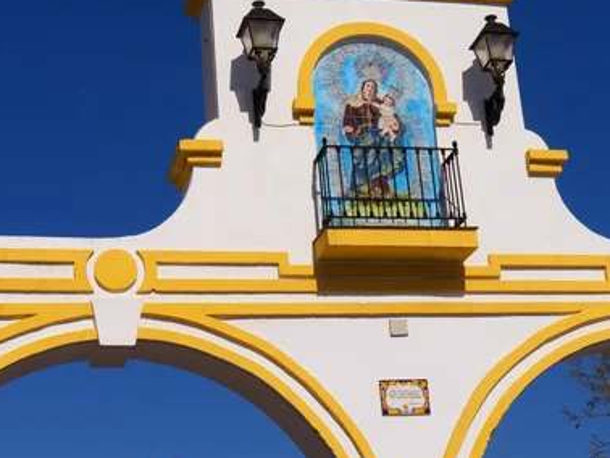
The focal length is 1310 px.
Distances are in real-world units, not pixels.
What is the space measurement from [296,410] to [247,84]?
2918 mm

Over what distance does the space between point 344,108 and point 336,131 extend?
0.81 ft

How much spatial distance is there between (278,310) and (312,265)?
0.51 m

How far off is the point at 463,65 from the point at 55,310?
438 cm

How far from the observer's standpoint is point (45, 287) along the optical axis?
1020 centimetres

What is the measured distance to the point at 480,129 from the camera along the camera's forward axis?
1176cm

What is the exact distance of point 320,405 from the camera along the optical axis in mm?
10473

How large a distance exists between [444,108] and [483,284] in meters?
1.63

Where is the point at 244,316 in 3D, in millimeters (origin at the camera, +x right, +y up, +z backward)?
(-487, -708, -10558)

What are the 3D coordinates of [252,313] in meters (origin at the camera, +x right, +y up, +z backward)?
(-0.42, -0.68, -10.57)

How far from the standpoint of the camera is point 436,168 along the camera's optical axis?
1145 cm

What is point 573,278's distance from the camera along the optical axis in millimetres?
11390

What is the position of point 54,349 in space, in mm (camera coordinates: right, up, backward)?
(-1931, -925, -10111)

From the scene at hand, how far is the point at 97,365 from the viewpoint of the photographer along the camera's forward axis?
1078 cm

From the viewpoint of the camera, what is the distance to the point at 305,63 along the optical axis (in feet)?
37.9

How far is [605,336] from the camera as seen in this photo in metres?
11.3

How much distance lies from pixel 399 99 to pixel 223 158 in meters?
1.75

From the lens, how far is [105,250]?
34.3 ft
